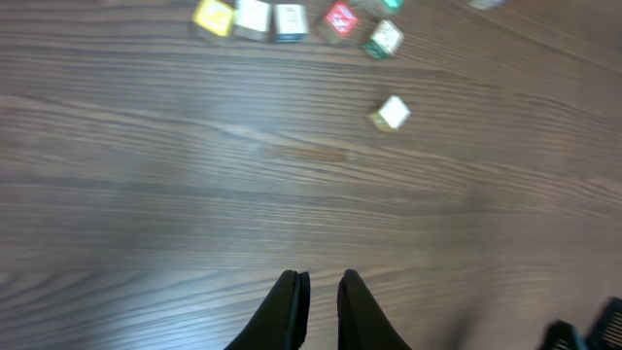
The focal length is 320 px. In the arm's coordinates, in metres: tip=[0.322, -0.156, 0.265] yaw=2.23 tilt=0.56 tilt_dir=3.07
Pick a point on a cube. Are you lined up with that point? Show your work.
Cube: pixel (392, 115)
Going straight down, the gripper lands at: (215, 194)
Error right in the picture ≈ 0.204 m
Error up in the picture ≈ 0.094 m
Picture right, in the arm's axes = (cos(yaw), sin(yaw)) = (cos(2.23), sin(2.23)) = (-0.612, 0.790)
Picture up, in the arm's axes = (-sin(yaw), cos(yaw)) = (-0.790, -0.612)
Move = error right · picture right + error up · picture up = 0.204 · (-0.612, 0.790) + 0.094 · (-0.790, -0.612) = (-0.199, 0.104) m
New position = tip + move = (0.322, -0.156) + (-0.199, 0.104) = (0.123, -0.052) m
Distance to move = √((-0.199)² + 0.104²) = 0.225 m
Lined up (within 0.02 m)? 0.225 ≥ 0.02, so no
